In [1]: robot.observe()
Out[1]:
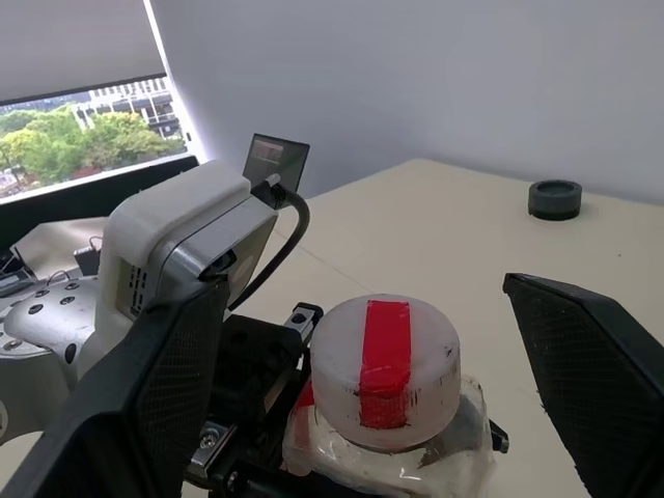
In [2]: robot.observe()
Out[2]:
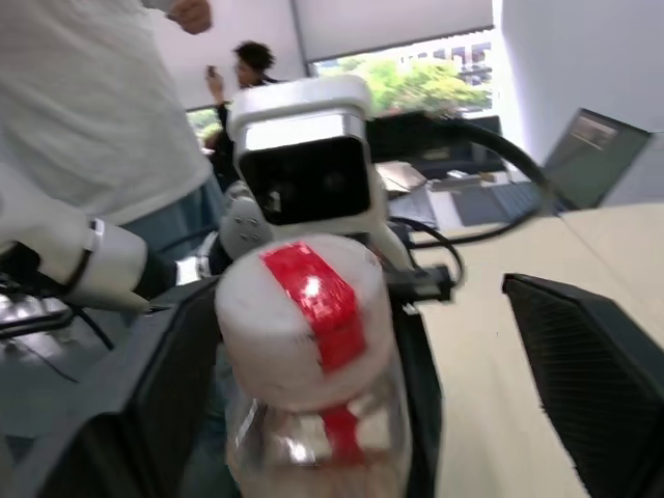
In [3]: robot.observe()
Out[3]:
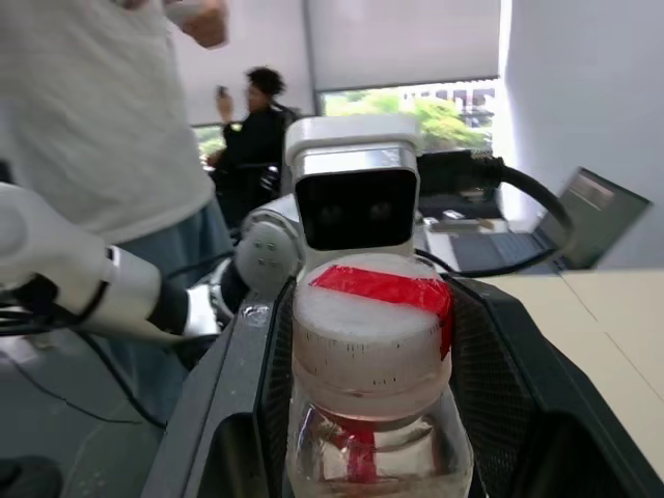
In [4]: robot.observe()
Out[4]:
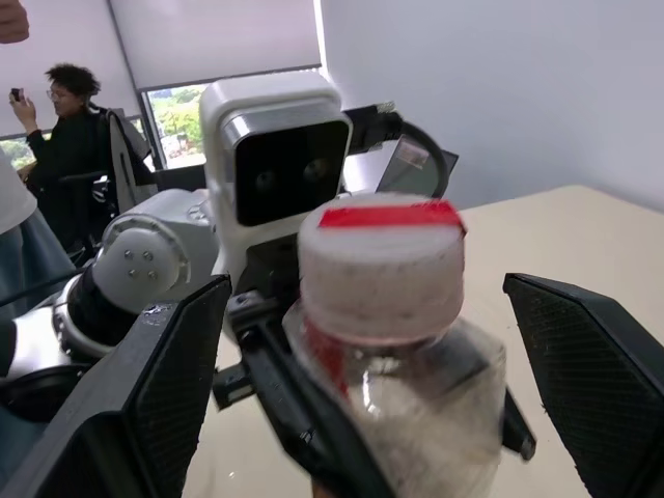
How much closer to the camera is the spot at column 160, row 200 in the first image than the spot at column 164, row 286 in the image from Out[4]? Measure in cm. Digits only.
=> 11.6
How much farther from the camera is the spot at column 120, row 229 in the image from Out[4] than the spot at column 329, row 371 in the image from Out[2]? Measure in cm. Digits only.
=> 13.8
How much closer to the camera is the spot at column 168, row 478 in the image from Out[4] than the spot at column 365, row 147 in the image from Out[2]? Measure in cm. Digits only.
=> 5.8
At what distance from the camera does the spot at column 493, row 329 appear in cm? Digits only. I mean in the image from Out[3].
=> 7.1
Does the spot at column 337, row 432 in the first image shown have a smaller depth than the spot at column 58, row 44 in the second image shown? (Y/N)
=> Y
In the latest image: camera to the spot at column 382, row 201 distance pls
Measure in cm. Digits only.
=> 9.9
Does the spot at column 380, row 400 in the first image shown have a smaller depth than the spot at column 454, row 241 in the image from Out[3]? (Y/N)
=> Y
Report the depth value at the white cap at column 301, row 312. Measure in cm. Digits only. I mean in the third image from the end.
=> 8.1
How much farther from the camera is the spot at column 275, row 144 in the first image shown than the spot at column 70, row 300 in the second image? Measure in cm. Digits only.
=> 83.6
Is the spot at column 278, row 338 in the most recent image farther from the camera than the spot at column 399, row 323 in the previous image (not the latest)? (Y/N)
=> Y
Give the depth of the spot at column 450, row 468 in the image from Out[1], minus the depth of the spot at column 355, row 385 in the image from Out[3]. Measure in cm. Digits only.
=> 2.4
